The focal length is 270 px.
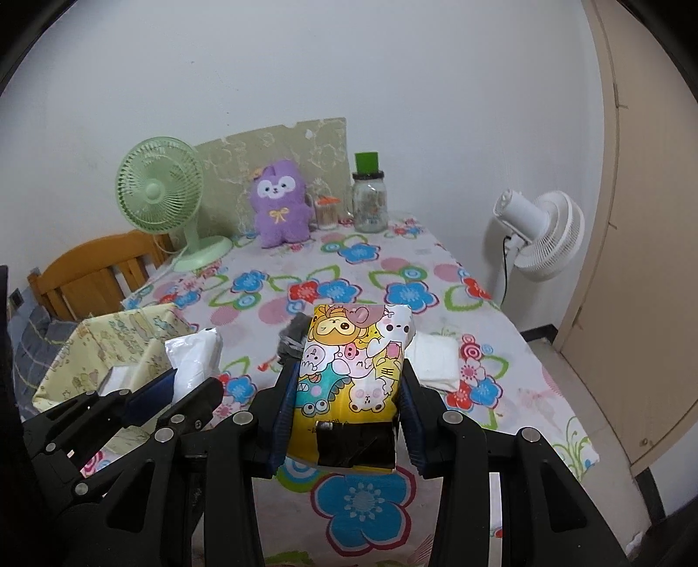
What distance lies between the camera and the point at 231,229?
70.0 centimetres

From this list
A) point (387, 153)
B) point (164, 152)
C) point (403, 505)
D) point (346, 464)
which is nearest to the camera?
point (346, 464)

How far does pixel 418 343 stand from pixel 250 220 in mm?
602

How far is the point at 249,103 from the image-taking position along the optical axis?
51.2 cm

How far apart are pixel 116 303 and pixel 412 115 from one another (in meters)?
1.152

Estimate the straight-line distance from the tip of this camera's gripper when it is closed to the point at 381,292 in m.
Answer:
0.286

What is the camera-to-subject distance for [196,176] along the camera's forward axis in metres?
0.437

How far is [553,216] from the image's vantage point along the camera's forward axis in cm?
55.0

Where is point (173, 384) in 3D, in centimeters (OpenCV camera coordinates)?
(-10.6, 5.3, 13.4)

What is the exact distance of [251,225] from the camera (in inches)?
27.65

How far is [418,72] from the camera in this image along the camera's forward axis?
50.0cm

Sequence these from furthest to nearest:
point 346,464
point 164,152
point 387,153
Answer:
1. point 387,153
2. point 164,152
3. point 346,464

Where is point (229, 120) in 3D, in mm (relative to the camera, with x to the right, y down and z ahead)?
(-299, -457, 528)

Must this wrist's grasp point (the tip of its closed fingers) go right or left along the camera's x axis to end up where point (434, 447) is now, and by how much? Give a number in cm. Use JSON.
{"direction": "right", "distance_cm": 2.5}

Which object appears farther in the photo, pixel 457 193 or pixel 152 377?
pixel 457 193

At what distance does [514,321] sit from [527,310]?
81mm

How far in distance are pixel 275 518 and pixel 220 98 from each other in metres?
0.808

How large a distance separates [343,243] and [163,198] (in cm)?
39.8

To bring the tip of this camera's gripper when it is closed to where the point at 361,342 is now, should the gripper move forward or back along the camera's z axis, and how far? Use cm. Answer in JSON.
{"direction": "back", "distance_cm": 1.8}

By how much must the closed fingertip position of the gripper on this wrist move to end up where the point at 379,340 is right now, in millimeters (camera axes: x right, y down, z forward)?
(12, -19, -20)

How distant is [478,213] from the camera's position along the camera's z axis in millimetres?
750

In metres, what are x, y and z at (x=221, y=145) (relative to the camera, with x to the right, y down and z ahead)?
(-0.326, -0.401, 0.564)

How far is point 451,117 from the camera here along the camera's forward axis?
0.578 metres

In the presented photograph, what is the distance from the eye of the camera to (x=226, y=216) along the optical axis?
2.218 feet

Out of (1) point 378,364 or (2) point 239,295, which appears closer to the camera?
(1) point 378,364

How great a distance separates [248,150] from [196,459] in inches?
27.99

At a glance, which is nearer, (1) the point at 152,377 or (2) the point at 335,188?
(1) the point at 152,377
